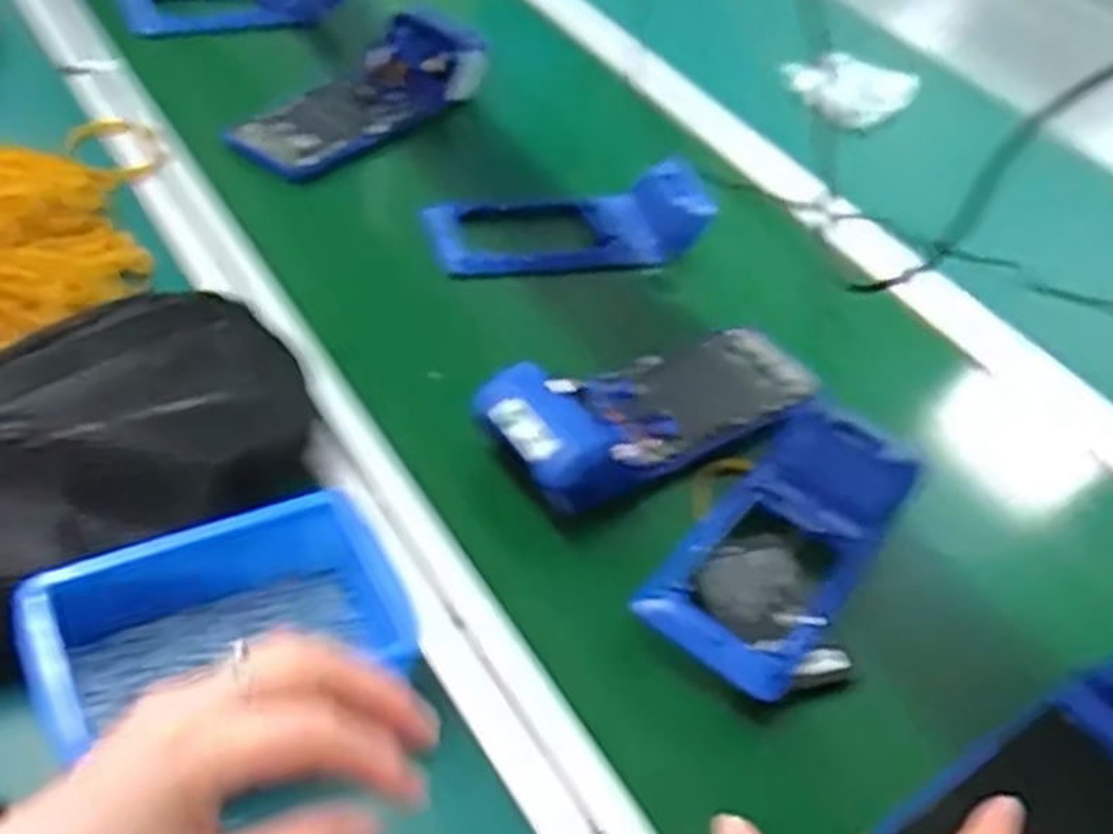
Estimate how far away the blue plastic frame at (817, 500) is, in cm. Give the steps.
Opposite edges: (869, 426), (700, 662)
True size ≈ 15.5 cm
Size in pixels = √((869 - 700)² + (662 - 426)²) = 290 px
Focal length ≈ 1070 px
Distance = focal length × true size / size in pixels = 1070 × 15.5 / 290 = 57.2 cm
